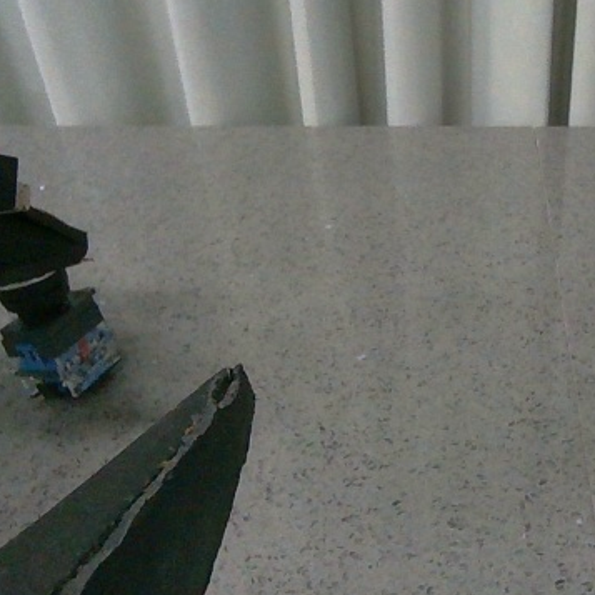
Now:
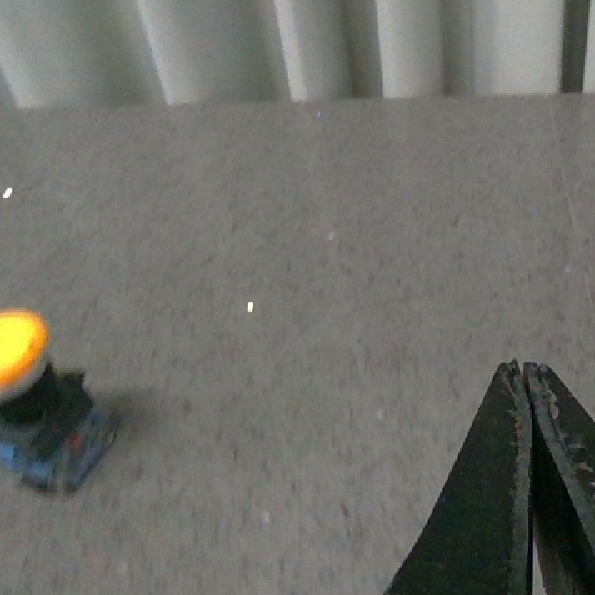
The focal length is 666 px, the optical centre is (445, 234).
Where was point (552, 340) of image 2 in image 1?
[521, 308]
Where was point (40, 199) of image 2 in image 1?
[71, 192]
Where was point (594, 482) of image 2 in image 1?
on the gripper
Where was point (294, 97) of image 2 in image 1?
[306, 123]
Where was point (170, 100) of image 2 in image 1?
[194, 123]
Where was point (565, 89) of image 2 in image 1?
[552, 123]
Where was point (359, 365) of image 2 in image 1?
[344, 321]
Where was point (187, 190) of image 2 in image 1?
[202, 189]
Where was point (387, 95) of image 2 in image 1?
[390, 124]
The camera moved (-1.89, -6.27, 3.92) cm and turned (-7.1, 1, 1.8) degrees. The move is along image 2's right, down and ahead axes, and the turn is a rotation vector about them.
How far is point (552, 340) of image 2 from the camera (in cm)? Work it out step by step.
Match in image 1: (521, 308)
Lens distortion: small
Without the rotation = (521, 308) rotated by (7.1, -1, -1.8) degrees = (510, 223)
Shift in y = 223 - 340 = -117 px
Pixels from centre = 223 - 234 = -11 px
Depth = (focal length × move down - pixels from centre × move ahead) / shift = (666 × (-6.27) - (-11) × 3.92) / (-117) = (-4175.82 - (-43.12)) / (-117) = -4132.7 / (-117) = 35.3 cm
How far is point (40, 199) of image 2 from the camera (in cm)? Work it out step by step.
Match in image 1: (71, 192)
Lens distortion: small
Without the rotation = (71, 192) rotated by (7.1, -1, -1.8) degrees = (47, 120)
Shift in y = 120 - 199 = -79 px
Pixels from centre = 120 - 234 = -114 px
Depth = (focal length × move down - pixels from centre × move ahead) / shift = (666 × (-6.27) - (-114) × 3.92) / (-79) = (-4175.82 - (-446.88)) / (-79) = -3728.94 / (-79) = 47.2 cm
